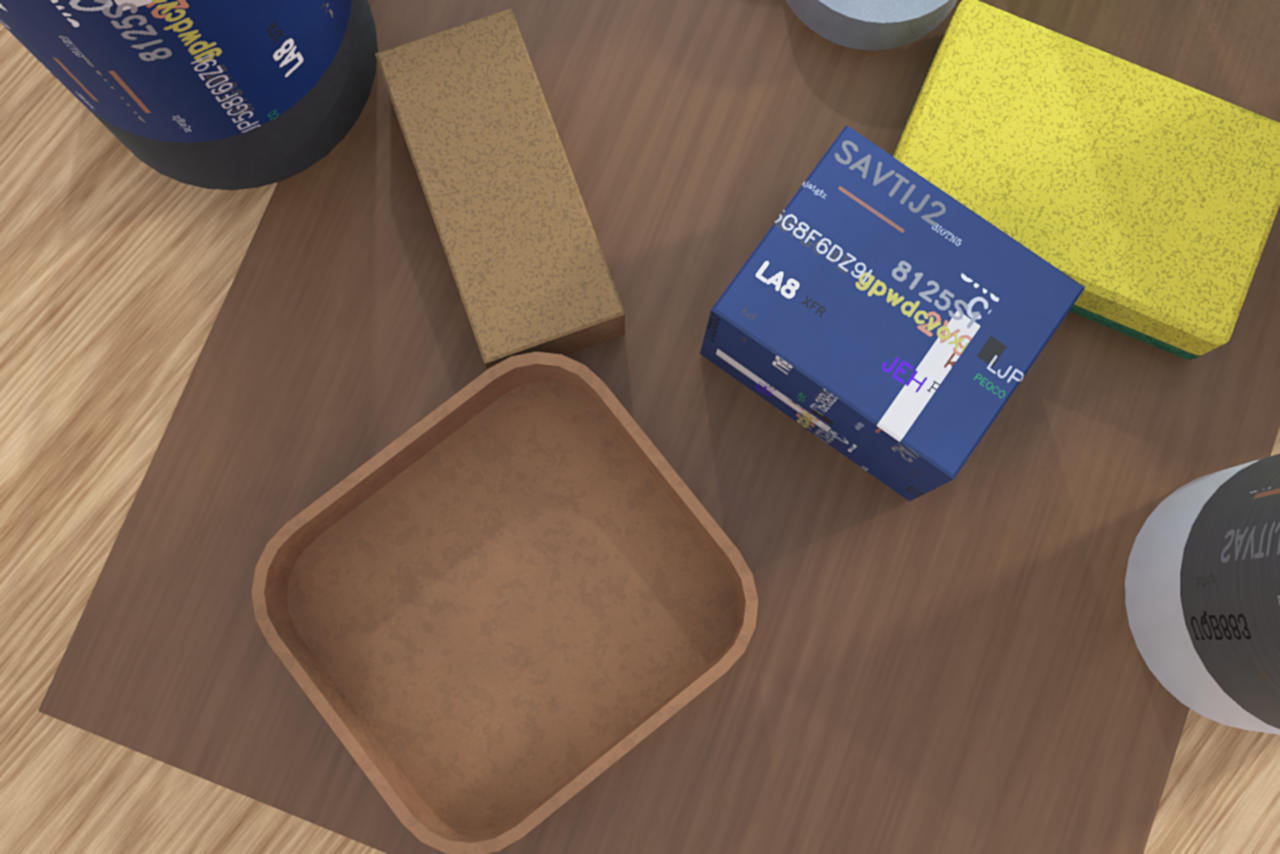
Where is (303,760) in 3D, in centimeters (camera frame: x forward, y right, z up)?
(38.7, -9.6, -9.5)

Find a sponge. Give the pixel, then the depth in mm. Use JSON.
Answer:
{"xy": [1101, 173], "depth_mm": 392}

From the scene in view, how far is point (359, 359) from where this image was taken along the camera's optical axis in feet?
1.331

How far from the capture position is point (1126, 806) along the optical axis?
388mm

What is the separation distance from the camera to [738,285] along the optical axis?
35.3 centimetres

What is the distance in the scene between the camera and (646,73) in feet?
1.381

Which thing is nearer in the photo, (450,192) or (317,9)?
(317,9)

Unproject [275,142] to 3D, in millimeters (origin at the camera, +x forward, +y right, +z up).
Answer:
(389, -104, 81)

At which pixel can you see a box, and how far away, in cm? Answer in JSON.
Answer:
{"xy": [502, 191], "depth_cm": 38.6}

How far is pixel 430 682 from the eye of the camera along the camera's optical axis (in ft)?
1.273

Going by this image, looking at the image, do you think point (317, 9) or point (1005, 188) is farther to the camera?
point (1005, 188)

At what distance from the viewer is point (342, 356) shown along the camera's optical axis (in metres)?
0.406

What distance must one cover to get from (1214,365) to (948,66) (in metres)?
0.120

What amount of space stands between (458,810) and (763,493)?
125 mm

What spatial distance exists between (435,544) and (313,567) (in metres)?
0.036

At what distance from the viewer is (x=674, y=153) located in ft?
1.368

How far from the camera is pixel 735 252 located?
41.2 cm

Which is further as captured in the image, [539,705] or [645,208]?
[645,208]

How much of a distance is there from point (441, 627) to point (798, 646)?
10.3 cm
